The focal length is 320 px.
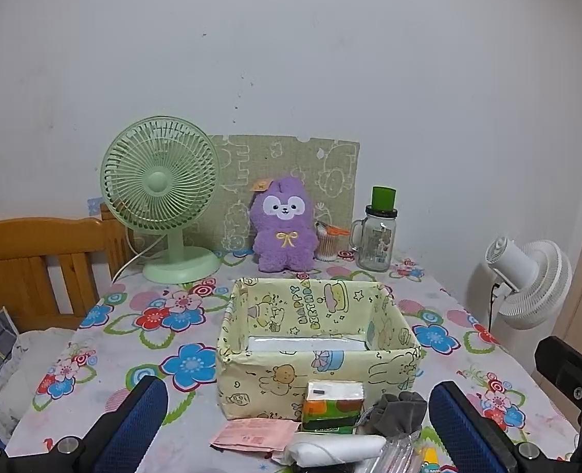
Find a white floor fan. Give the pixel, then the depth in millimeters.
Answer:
(528, 284), 703 millimeters

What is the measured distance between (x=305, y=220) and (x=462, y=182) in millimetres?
490

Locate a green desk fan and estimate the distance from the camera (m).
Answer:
(163,197), 0.505 m

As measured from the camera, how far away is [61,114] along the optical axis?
2.005 ft

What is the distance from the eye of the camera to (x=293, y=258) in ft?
2.165

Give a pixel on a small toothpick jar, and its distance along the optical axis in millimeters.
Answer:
[327,243], 725 millimeters

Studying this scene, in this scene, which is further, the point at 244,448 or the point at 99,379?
the point at 99,379

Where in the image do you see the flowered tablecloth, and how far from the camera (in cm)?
[170,469], 22.0 cm

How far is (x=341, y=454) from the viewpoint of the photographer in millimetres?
185

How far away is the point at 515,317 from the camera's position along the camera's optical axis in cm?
70.0

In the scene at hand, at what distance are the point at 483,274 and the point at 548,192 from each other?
16.35 inches

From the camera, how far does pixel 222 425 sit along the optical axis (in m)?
0.282

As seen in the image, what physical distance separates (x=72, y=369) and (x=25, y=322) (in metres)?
0.672

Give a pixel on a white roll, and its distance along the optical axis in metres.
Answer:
(335, 449), 0.187 metres

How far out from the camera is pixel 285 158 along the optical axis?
739 mm

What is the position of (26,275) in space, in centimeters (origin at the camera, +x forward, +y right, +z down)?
(67.9, -77.0, 7.4)

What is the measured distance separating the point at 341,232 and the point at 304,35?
0.488m

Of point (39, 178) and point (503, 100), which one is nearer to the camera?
point (39, 178)

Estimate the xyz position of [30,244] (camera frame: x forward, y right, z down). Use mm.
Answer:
(657, -717, -13)

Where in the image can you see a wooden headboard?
(21, 258)

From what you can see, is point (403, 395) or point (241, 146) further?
point (241, 146)

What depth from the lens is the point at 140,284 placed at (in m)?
0.584

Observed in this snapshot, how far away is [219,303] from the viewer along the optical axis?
529mm
